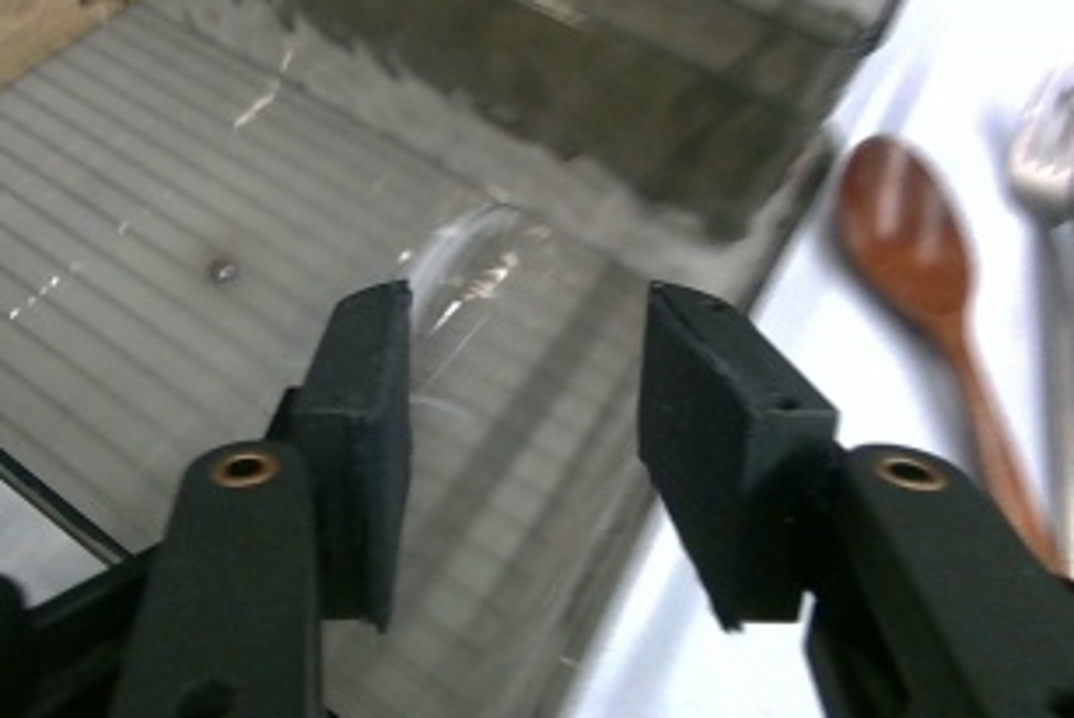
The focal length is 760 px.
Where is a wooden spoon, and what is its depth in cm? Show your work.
Location: (897, 218)
Edges: (857, 149), (1056, 547)
Apparent span = √((1056 − 857)² + (547 − 149)²) = 445 px
Actual span ≈ 12.7 cm
Distance = focal length × actual span / apparent span = 760 × 12.7 / 445 = 21.7 cm
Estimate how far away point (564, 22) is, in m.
0.209
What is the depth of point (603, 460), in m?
0.201
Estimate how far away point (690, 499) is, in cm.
8.7
